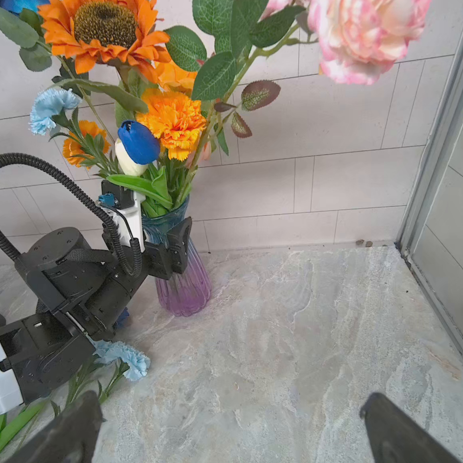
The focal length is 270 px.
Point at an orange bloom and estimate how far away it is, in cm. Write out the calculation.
Pixel: (175, 119)
Edge pixels: (147, 113), (200, 136)
Span in the image = √((200 − 147)² + (136 − 113)²) = 58 px
True span ≈ 6.4 cm
Distance = focal length × true span / span in the image = 270 × 6.4 / 58 = 29.8 cm
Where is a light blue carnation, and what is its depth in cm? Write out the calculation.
Pixel: (51, 109)
Edge pixels: (31, 128), (68, 90)
Span in the image = √((68 − 31)² + (128 − 90)²) = 53 px
True span ≈ 5.5 cm
Distance = focal length × true span / span in the image = 270 × 5.5 / 53 = 28.0 cm
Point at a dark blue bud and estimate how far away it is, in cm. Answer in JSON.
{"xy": [139, 140], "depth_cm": 28.8}
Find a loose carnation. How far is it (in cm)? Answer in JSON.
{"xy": [124, 359], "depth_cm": 43.1}
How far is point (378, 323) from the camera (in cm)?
46.4
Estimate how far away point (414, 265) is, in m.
0.58
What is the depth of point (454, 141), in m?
0.46
